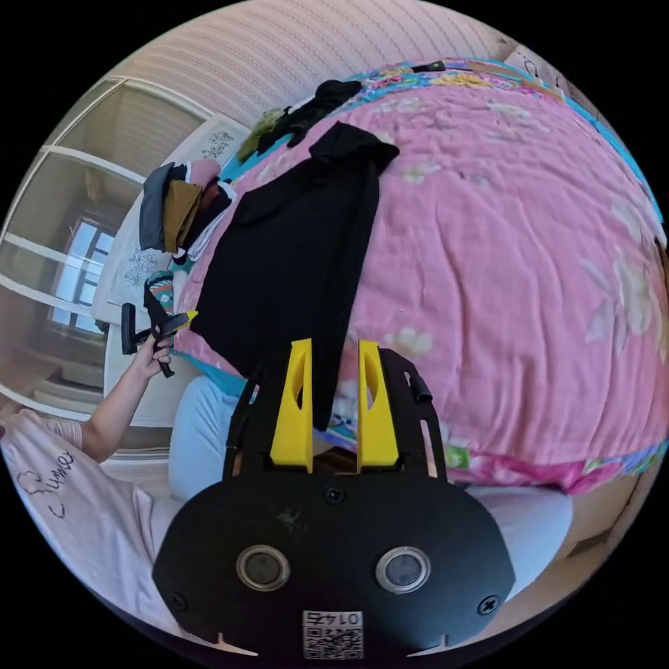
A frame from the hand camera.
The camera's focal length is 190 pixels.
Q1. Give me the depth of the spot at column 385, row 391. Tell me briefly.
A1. Roughly 8.2 centimetres.

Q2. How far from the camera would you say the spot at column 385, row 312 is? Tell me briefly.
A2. Roughly 19.7 centimetres.

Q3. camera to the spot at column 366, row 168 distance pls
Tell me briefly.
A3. 23.1 centimetres or so.

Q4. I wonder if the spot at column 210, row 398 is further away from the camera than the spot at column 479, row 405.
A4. yes

